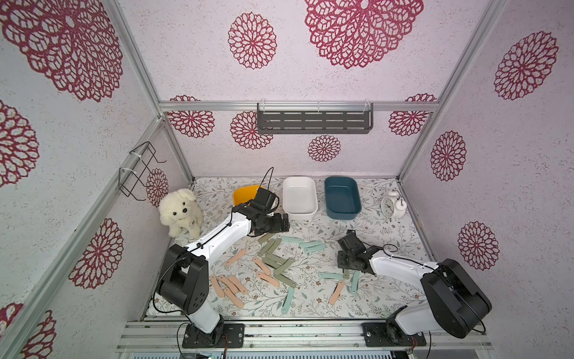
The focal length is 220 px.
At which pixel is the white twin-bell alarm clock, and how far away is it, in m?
(390, 206), 1.033 m
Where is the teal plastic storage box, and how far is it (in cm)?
(341, 192), 121.3 cm
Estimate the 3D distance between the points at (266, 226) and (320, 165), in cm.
62.1
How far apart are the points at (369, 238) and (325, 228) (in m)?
0.199
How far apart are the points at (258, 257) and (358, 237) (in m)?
0.456
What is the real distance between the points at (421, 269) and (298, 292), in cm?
47.6
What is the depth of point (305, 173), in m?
1.266
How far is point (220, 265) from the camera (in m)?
0.920
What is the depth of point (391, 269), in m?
0.578
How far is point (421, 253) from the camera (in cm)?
95.7
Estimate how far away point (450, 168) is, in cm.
92.1
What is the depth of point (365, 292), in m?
0.850
